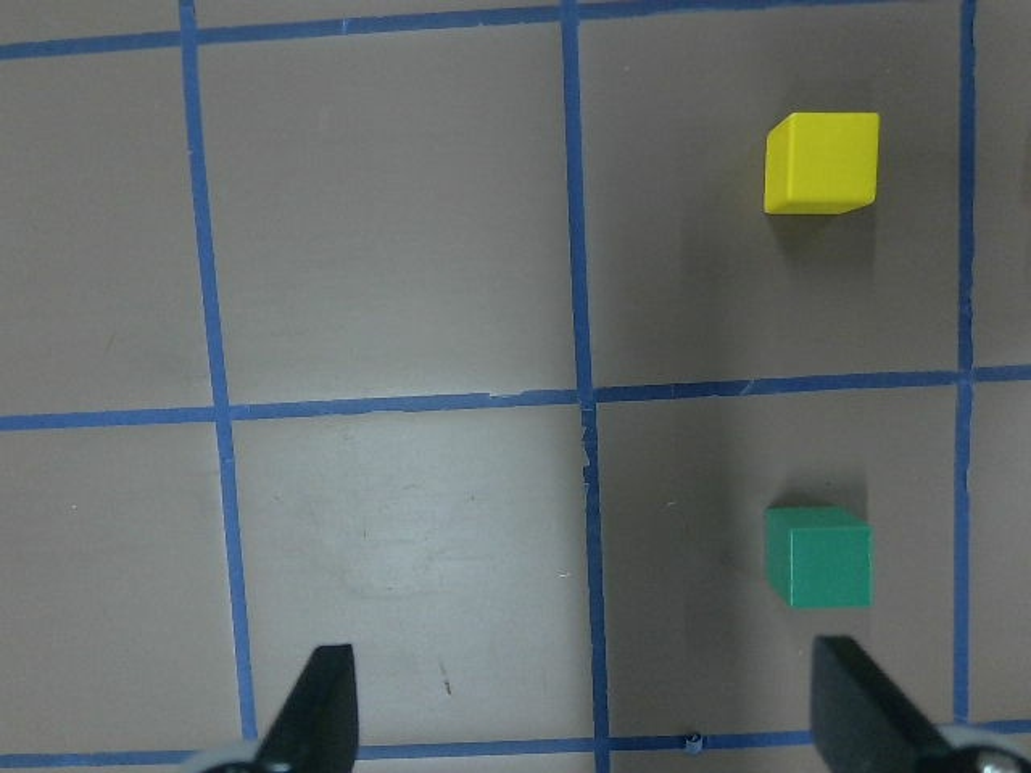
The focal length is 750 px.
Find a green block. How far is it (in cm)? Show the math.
Pixel: (817, 546)
Edge pixels: (767, 558), (872, 558)
Size in the image = 872 - 767 = 105 px
Physical size ≈ 6.1 cm
Distance from the camera = focal length * physical size / size in the image = 750 * 6.1 / 105 = 43.6 cm
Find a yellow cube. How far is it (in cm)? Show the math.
Pixel: (822, 153)
Edge pixels: (766, 163), (877, 163)
Size in the image = 877 - 766 = 111 px
Physical size ≈ 6.2 cm
Distance from the camera = focal length * physical size / size in the image = 750 * 6.2 / 111 = 41.9 cm
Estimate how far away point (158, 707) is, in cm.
51.1
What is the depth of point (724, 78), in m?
0.46
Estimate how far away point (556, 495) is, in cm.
49.0
